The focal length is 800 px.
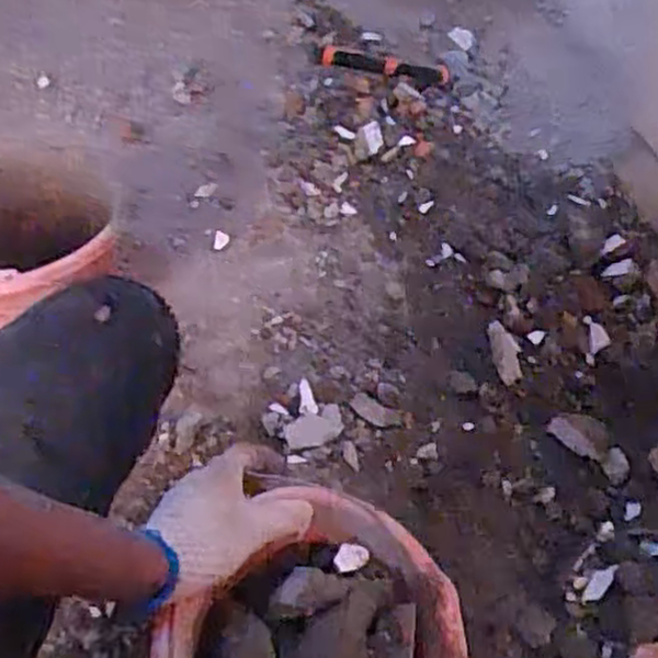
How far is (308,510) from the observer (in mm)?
686

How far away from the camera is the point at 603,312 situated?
930 millimetres

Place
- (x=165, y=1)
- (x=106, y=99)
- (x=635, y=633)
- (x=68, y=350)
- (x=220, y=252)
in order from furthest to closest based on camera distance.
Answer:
(x=165, y=1)
(x=106, y=99)
(x=220, y=252)
(x=635, y=633)
(x=68, y=350)

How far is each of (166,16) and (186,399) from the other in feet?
2.521

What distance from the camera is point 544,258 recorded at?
39.48 inches

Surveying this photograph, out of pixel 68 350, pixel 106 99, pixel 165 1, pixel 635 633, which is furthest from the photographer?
pixel 165 1

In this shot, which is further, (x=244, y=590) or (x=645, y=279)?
(x=645, y=279)

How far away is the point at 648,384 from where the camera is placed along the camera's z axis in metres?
0.860

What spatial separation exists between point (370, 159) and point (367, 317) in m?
0.286

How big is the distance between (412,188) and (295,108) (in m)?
0.246

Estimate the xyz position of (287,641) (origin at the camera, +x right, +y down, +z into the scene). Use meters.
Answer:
(-0.029, 0.244, 0.660)

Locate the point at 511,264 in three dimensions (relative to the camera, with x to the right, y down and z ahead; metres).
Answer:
(0.235, -0.083, 1.003)

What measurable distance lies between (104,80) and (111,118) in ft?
0.348

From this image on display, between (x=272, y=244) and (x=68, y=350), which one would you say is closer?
(x=68, y=350)

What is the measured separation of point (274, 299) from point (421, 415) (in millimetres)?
241

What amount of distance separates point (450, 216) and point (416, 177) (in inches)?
3.86

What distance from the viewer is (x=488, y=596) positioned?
81.4cm

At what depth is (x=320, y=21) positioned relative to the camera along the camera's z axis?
1.338 metres

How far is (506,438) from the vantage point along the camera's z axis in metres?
0.904

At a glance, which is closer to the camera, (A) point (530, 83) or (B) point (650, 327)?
(B) point (650, 327)

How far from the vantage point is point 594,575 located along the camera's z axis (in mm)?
775

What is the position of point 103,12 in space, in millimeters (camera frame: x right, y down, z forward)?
(-372, -531, 1365)

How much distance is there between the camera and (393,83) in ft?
4.029
